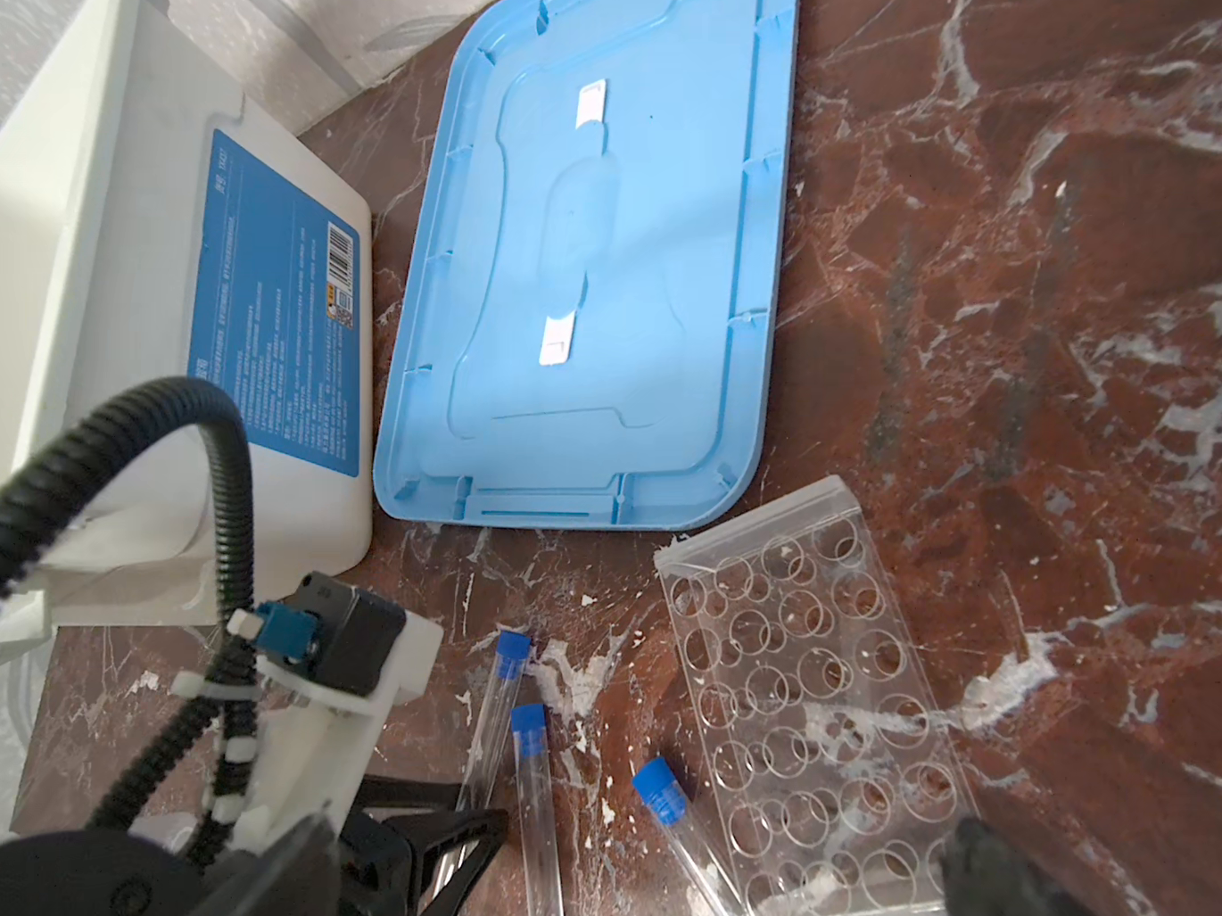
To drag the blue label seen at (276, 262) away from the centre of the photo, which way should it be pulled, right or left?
Left
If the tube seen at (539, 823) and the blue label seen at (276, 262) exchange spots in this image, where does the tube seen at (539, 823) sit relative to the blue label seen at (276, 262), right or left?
Left
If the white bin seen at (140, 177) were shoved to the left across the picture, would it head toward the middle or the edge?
The edge
